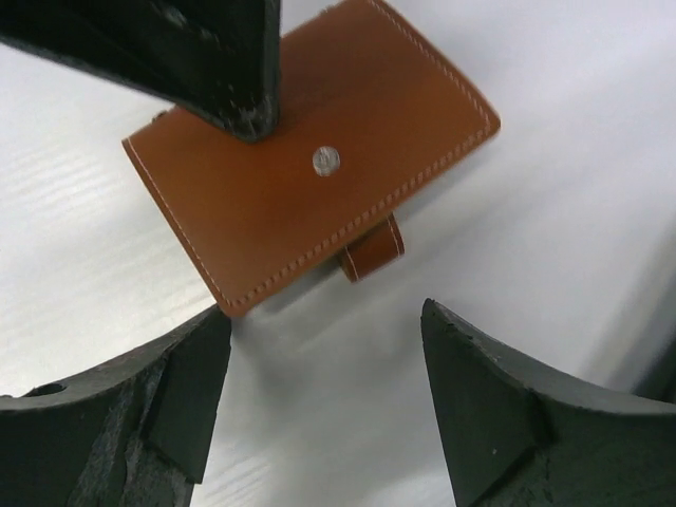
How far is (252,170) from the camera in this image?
0.432ft

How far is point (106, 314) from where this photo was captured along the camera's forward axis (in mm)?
152

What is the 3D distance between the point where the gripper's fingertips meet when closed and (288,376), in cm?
2.8

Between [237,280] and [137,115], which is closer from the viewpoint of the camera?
[237,280]

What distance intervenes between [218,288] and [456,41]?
13.2 cm

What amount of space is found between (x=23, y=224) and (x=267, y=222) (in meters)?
0.101

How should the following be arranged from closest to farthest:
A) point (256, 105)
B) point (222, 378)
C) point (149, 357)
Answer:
point (149, 357)
point (256, 105)
point (222, 378)

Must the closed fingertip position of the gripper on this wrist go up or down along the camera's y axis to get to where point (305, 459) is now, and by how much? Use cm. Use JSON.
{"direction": "down", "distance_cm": 5.3}

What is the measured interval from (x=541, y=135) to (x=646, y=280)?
69 millimetres

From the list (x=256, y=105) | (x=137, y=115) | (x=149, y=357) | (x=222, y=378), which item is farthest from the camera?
(x=137, y=115)

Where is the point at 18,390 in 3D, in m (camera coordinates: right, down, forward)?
(-0.116, 0.049, 0.149)

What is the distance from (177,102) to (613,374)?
0.174m

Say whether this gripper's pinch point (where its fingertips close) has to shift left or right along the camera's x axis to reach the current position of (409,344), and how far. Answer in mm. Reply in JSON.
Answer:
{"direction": "right", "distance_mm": 30}

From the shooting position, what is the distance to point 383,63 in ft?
0.450

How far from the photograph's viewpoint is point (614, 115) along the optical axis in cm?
16.2

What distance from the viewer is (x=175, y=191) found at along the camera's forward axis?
0.132 metres

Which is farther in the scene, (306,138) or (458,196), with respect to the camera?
(458,196)

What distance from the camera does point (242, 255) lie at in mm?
126

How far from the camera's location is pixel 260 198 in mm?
130

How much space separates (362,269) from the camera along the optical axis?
0.474 feet

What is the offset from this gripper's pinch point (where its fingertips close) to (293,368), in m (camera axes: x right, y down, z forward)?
(-0.013, 0.021, 0.002)

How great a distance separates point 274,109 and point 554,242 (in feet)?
0.374

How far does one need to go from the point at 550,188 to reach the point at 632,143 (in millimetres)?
39

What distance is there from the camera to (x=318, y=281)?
0.506 ft

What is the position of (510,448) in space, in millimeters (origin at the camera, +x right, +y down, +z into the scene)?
(33, 37, 79)

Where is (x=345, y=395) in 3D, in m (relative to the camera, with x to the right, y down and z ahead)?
(0.003, 0.051, 0.151)

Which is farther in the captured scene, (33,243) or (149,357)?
(33,243)
